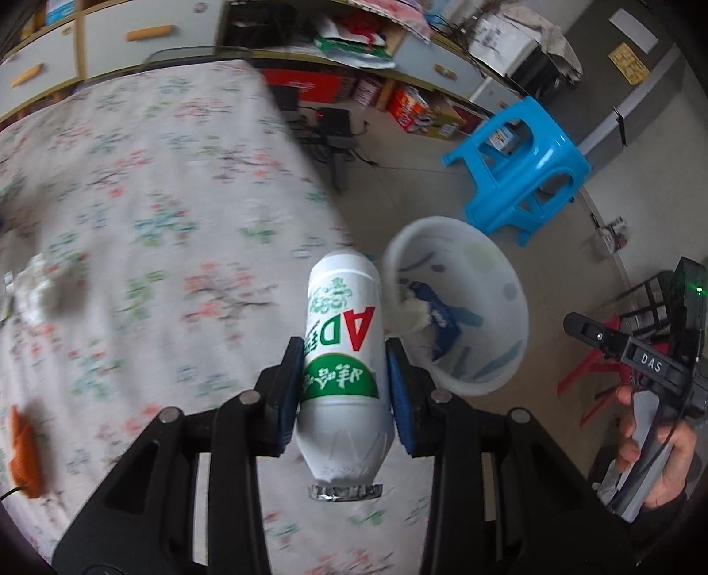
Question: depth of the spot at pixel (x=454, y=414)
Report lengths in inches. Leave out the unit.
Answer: 2.7

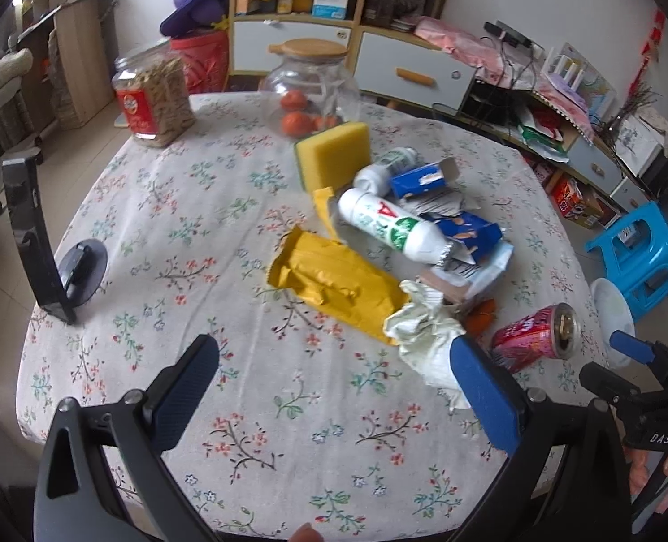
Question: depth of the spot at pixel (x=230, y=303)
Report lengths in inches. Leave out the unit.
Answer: 8.5

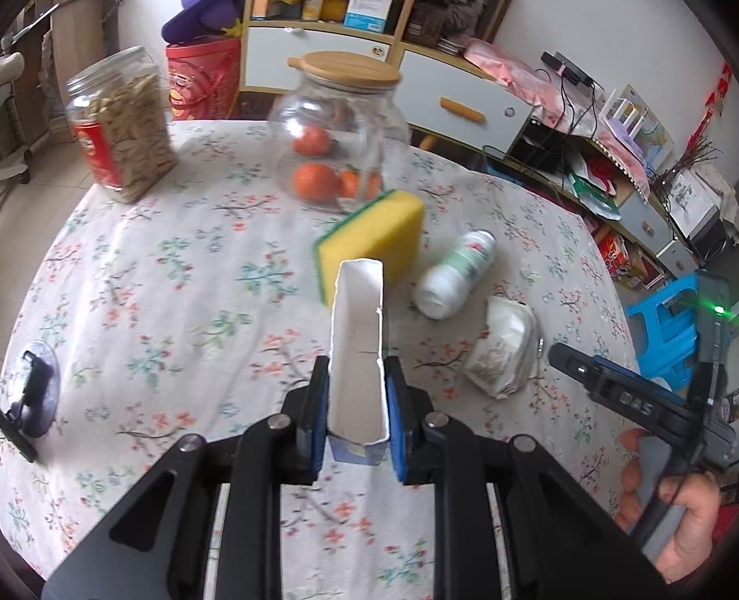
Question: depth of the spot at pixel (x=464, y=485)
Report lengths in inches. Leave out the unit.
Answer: 2.0

